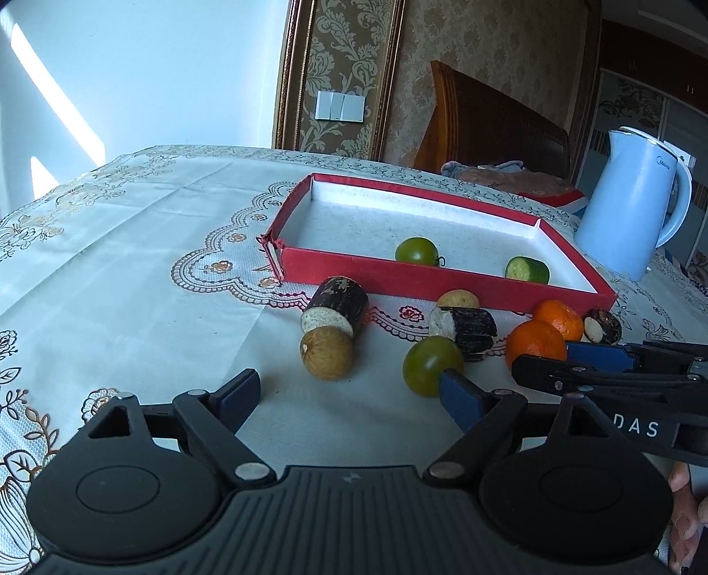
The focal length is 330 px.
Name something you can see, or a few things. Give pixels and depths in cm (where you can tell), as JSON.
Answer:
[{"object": "green tomato", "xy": [417, 251], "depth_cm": 25.7}, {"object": "patterned white cloth", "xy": [133, 266], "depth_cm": 23.4}, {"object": "red tray", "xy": [443, 283], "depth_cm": 23.6}, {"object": "wooden chair", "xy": [496, 124], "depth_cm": 133.3}, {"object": "pale blue kettle", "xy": [633, 204]}]

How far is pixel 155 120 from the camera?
0.68 meters

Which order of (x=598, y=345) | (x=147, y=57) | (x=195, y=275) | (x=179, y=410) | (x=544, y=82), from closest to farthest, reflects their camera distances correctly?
1. (x=179, y=410)
2. (x=598, y=345)
3. (x=195, y=275)
4. (x=147, y=57)
5. (x=544, y=82)

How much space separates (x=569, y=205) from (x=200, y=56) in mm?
1714

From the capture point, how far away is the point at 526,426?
85mm

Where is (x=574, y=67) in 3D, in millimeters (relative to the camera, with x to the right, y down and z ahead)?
(1809, -1831, 1719)

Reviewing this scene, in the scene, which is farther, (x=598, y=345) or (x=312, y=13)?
(x=312, y=13)

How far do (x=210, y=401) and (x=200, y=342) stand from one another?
3.64 inches

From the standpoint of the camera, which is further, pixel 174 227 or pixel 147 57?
pixel 147 57

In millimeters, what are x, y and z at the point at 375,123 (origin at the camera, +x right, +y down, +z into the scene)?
(87, -580, 1018)

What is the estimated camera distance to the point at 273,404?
0.512ft

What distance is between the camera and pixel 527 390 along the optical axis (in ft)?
0.60

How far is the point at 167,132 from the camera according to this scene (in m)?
0.72

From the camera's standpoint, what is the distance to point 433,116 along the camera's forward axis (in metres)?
1.14

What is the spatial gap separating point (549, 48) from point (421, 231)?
2270mm

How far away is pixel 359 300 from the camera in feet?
0.65

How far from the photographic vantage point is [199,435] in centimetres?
7.0

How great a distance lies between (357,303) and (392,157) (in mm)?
1157
